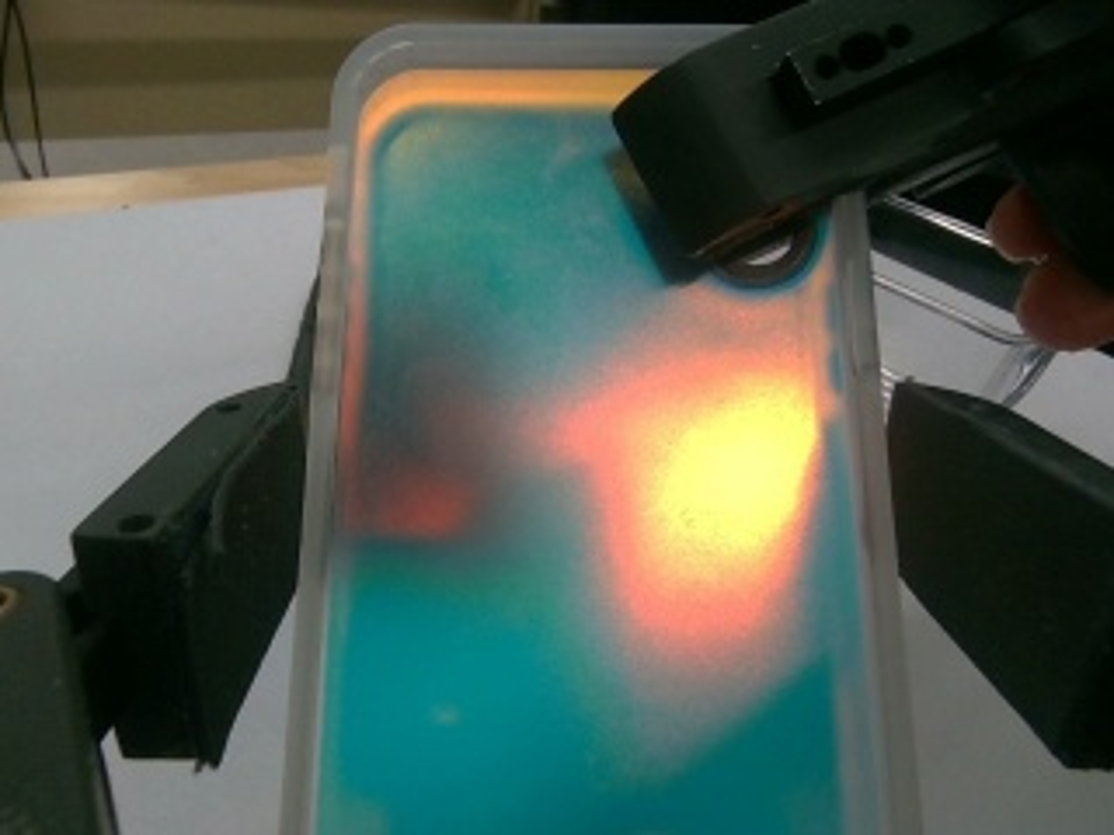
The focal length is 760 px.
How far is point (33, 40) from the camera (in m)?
1.17
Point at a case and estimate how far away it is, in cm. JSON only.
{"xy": [600, 634], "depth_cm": 7.9}
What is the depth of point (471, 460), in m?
0.09
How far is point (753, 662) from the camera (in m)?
0.08
